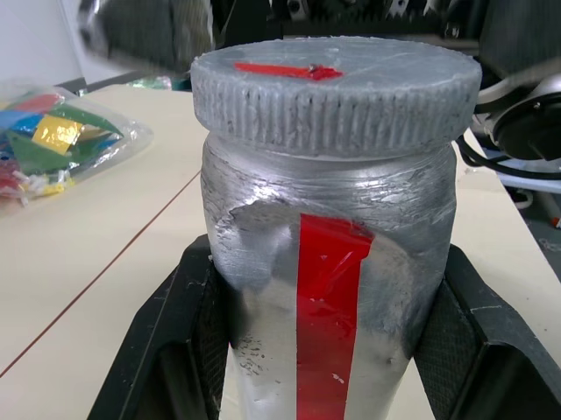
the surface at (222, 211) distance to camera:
6 cm.
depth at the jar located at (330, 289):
6 cm.
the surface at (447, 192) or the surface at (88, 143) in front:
The surface at (447, 192).
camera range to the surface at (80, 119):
40 cm.
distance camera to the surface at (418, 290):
6 cm.
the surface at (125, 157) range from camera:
46 cm.
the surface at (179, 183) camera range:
42 cm.
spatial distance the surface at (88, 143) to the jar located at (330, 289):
41 cm.
